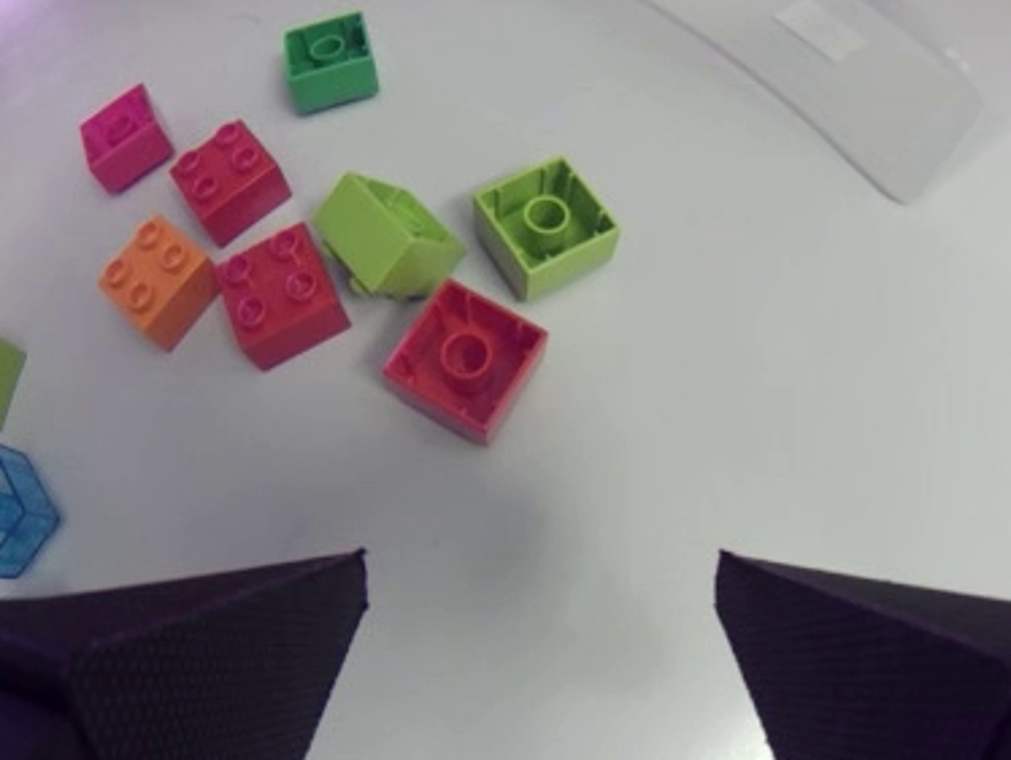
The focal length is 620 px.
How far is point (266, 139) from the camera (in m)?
0.198
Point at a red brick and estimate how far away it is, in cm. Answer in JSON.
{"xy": [466, 361], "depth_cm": 16.7}
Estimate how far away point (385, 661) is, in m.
0.155
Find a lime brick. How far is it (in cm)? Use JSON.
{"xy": [550, 220], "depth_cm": 17.9}
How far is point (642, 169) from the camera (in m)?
0.204
